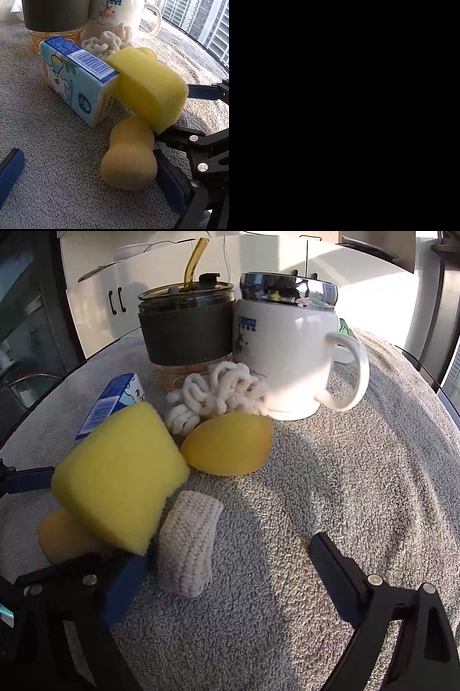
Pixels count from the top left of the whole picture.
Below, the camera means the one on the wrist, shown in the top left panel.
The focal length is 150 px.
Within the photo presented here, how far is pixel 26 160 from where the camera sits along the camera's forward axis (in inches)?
3.94

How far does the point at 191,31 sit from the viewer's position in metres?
0.842

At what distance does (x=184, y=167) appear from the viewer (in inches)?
5.15

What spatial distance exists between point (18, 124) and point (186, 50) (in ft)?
1.145

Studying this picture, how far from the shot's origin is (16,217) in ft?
0.239

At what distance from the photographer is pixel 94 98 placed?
10.4 centimetres

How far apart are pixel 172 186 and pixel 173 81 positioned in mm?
66

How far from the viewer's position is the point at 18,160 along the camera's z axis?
3.43 inches

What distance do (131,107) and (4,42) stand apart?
0.231m

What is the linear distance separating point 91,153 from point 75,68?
0.068 m

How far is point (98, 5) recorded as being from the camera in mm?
157

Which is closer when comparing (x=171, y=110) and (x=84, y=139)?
(x=171, y=110)

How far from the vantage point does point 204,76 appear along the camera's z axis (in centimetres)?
24.7

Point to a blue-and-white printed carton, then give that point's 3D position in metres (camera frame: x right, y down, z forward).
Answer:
(72, 83), at (-0.032, -0.024, 0.110)

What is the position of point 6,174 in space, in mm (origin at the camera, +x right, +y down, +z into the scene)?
(-64, 39, 70)

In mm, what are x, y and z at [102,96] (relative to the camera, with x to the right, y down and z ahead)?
(-8, -12, 103)

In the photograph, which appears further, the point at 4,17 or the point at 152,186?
the point at 4,17

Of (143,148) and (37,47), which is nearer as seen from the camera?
(143,148)

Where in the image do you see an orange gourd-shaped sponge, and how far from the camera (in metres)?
[128, 154], 0.090 metres
